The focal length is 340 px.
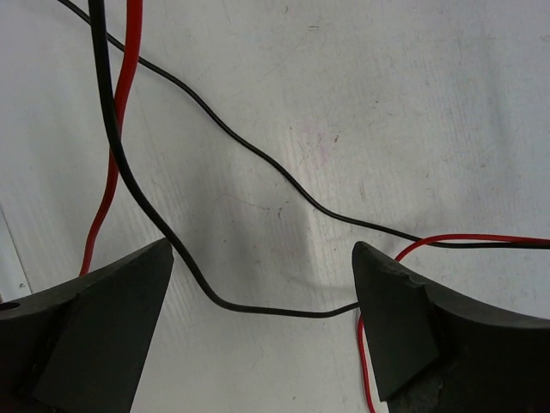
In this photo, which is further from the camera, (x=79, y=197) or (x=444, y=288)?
(x=79, y=197)

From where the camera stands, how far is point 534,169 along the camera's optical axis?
0.22 metres

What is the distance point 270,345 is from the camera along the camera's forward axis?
215 mm

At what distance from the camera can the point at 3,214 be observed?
193 millimetres

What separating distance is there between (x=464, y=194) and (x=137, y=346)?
208 millimetres

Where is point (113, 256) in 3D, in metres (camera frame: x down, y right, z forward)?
(0.027, -0.097, 0.200)

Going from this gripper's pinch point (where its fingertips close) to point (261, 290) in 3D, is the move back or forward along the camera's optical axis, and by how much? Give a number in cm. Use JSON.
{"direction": "forward", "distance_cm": 6.2}

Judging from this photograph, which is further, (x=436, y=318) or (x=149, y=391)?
(x=149, y=391)

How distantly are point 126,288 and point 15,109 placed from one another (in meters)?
0.15

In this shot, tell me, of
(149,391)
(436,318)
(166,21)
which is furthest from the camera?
(149,391)

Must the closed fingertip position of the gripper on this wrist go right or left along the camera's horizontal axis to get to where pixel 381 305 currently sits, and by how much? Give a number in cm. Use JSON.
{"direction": "right", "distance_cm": 4.1}

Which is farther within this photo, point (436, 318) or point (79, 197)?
point (79, 197)

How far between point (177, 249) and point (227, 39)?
127 mm

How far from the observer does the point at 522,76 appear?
214mm

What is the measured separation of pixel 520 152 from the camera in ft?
0.72

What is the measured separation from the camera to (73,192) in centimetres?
19.5

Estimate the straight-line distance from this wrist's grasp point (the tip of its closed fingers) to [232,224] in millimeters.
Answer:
60

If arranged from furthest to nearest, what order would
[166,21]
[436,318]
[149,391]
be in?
1. [149,391]
2. [166,21]
3. [436,318]

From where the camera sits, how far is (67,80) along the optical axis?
0.618 ft

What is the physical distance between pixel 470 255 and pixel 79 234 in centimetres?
24.8

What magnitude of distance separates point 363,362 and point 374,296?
0.415ft

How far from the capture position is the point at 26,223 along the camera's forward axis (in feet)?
0.64

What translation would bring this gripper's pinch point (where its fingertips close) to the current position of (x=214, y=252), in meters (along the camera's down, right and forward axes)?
(0.008, -0.031, 0.057)

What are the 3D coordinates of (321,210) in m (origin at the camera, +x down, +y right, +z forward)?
(-0.001, 0.029, 0.209)

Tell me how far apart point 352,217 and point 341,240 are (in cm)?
1.6

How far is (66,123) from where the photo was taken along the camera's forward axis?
0.625 ft

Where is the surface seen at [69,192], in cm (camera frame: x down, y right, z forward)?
(-1.1, -12.0, 19.4)
